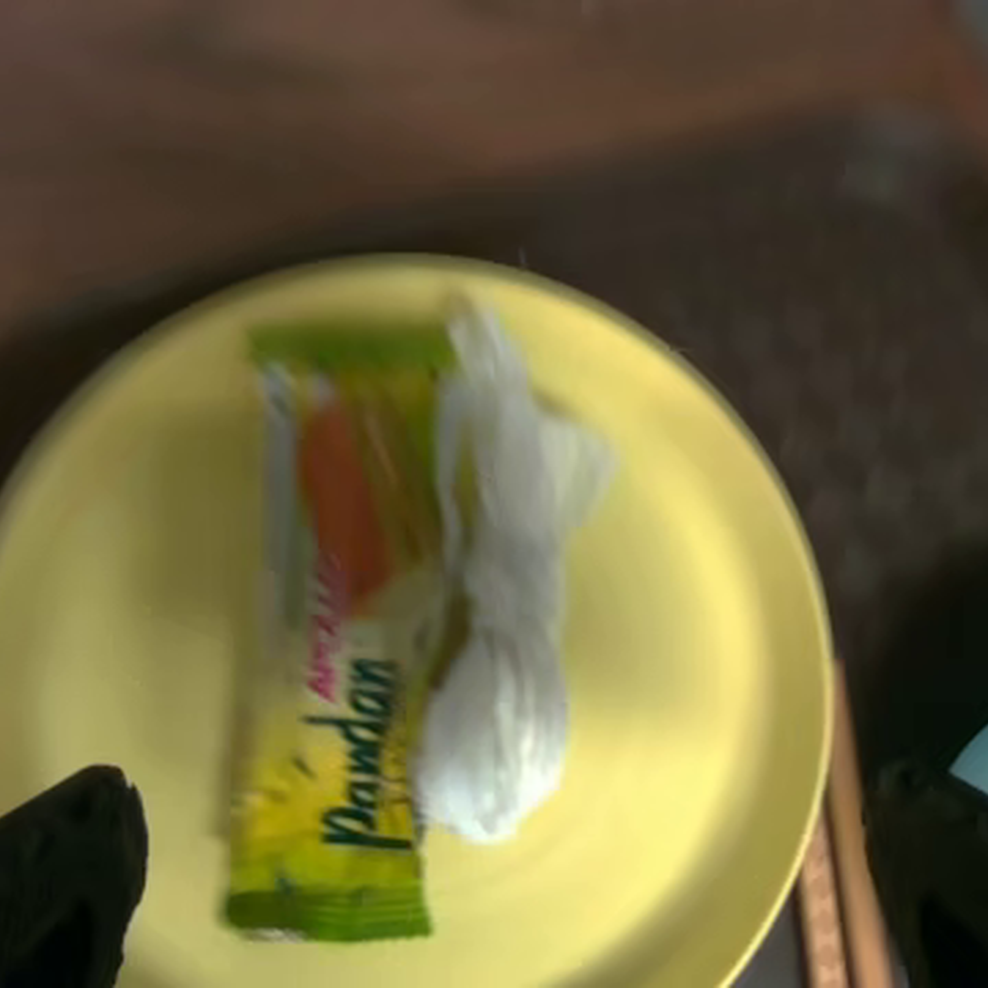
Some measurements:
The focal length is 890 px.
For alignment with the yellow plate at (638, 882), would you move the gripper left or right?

Right

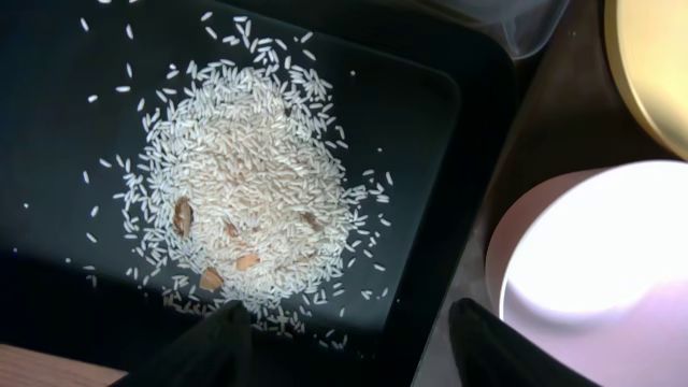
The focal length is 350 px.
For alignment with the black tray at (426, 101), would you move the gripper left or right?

Right

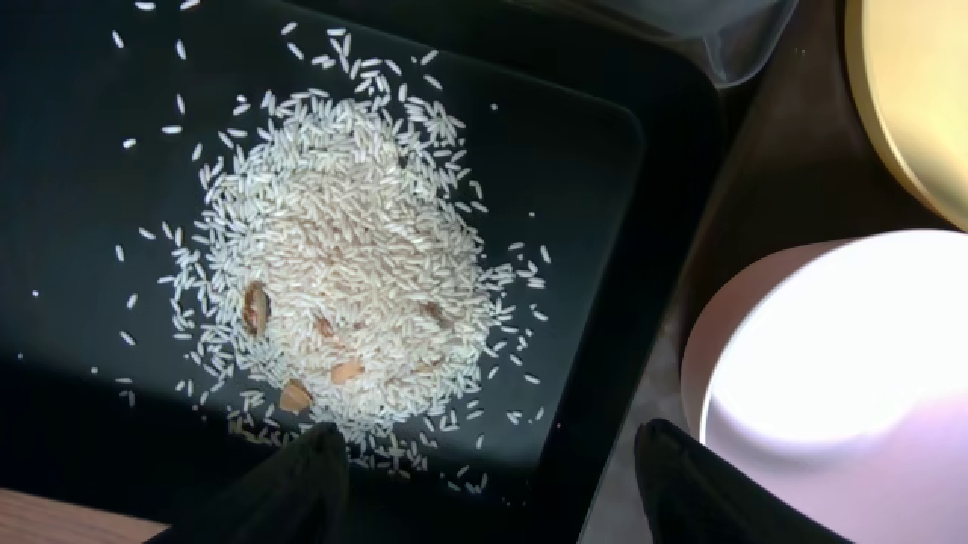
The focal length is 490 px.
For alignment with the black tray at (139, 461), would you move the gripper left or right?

Left

